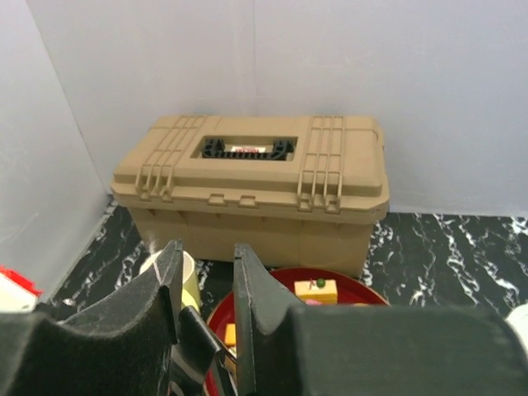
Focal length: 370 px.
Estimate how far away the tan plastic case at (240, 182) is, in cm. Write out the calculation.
Real size ≈ 42.1 cm
Opposite edges: (116, 168), (387, 200)
Size in the image = √((387 − 116)² + (200 − 168)²) = 273 px
Distance = focal length × real size / size in the image = 370 × 42.1 / 273 = 57.1 cm
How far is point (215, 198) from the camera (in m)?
0.569
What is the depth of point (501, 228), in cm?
68.9
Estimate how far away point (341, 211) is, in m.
0.517
